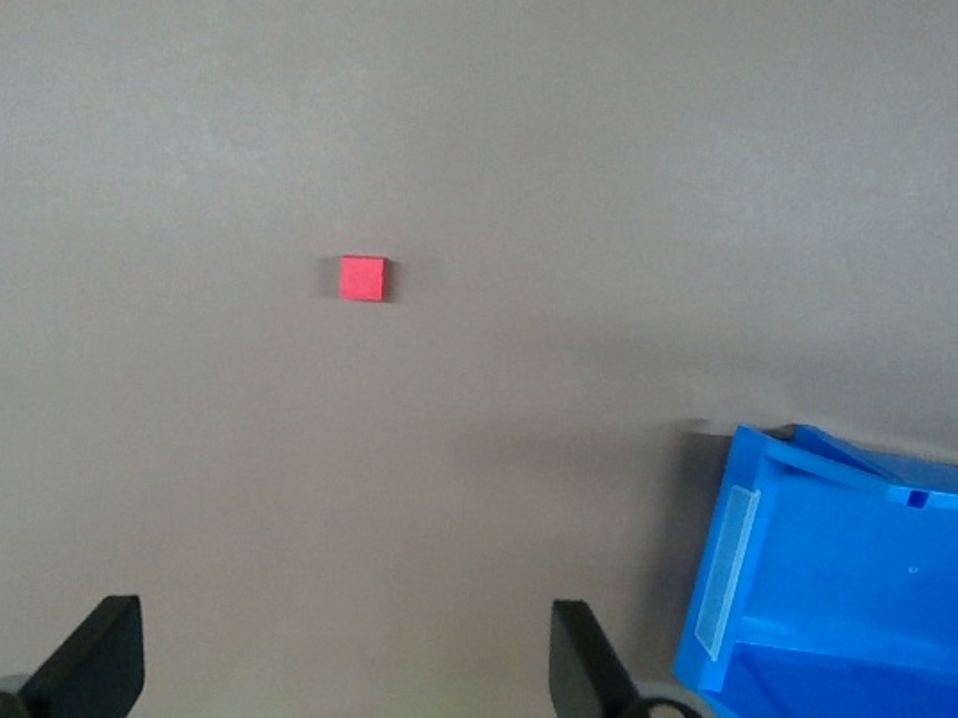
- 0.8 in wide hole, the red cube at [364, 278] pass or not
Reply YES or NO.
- NO
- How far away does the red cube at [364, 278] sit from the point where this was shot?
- 22.6 in
